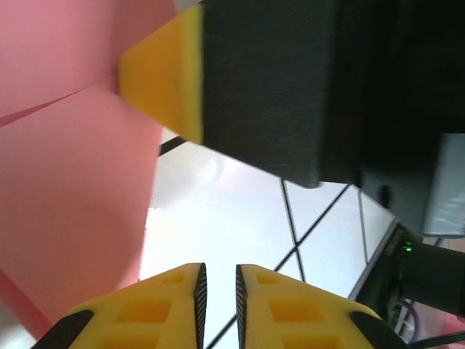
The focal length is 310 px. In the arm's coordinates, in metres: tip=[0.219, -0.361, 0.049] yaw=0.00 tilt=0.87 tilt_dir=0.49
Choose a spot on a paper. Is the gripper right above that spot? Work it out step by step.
Paper: at (55, 171)
Spot straight below the gripper: (148, 246)
Offset right in the image ≈ -0.033 m
Offset up in the image ≈ 0.033 m
Image right, in the arm's axes = (cos(yaw), sin(yaw)) = (cos(0.00), sin(0.00)) = (1.000, 0.000)
Image up, in the arm's axes = (-sin(yaw), cos(yaw)) = (0.000, 1.000)
Move = offset right * image right + offset up * image up = -0.033 * (1.000, 0.000) + 0.033 * (0.000, 1.000) = (-0.033, 0.033) m
New position = tip + move = (0.219, -0.361) + (-0.033, 0.033) = (0.186, -0.328) m
Distance to move = sqrt((-0.033)^2 + 0.033^2) = 0.047 m
Lined up (within 0.02 m)? 0.047 >= 0.02, so no
